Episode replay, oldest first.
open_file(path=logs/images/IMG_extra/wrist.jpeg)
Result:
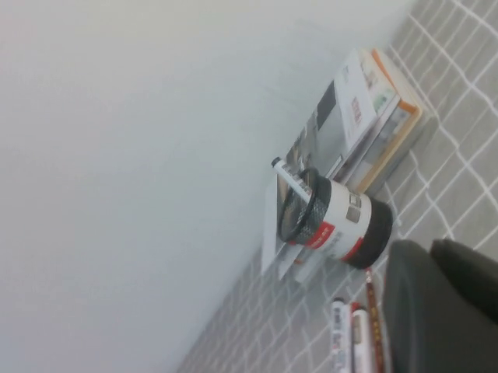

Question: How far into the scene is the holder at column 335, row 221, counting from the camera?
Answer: approx. 50.3 cm

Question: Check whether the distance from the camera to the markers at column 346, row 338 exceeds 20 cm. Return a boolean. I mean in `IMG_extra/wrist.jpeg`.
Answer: true

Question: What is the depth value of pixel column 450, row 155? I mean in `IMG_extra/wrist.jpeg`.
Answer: approx. 46.5 cm

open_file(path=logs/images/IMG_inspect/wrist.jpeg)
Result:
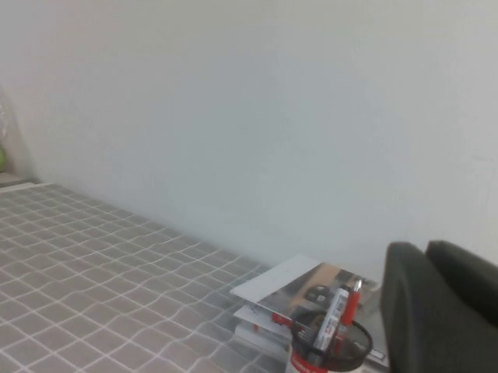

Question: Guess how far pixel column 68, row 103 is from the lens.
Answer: approx. 114.5 cm

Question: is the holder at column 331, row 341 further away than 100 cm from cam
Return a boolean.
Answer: false

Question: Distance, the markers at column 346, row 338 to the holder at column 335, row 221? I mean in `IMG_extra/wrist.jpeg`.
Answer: approx. 12.1 cm

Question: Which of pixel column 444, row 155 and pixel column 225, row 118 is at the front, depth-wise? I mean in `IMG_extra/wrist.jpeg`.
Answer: pixel column 444, row 155

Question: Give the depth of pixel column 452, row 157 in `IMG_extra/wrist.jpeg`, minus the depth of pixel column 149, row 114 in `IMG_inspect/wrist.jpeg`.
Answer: -55.2 cm

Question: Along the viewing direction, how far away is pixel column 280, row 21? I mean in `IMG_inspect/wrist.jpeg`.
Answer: approx. 79.7 cm

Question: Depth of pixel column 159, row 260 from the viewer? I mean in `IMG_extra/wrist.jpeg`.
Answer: approx. 100.3 cm

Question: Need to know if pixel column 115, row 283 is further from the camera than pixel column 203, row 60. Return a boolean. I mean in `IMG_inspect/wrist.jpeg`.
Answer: false

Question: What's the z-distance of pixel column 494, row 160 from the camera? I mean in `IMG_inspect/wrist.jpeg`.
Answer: approx. 67.5 cm

